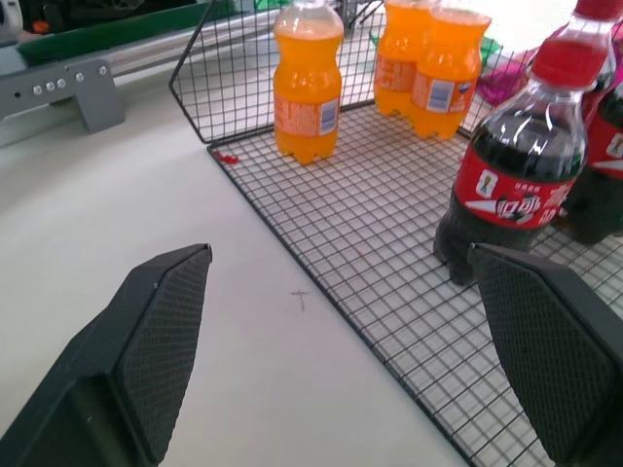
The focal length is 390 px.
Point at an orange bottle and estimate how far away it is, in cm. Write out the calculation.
Pixel: (449, 67)
Edge pixels: (418, 67), (476, 80)
Size in pixels = √((476 - 418)² + (80 - 67)²) = 59 px
Real size ≈ 5.8 cm
Depth = focal length · real size / size in pixels = 390 · 5.8 / 59 = 38.3 cm
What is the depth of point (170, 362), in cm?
7.4
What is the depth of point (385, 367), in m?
0.231
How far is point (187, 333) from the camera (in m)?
0.084
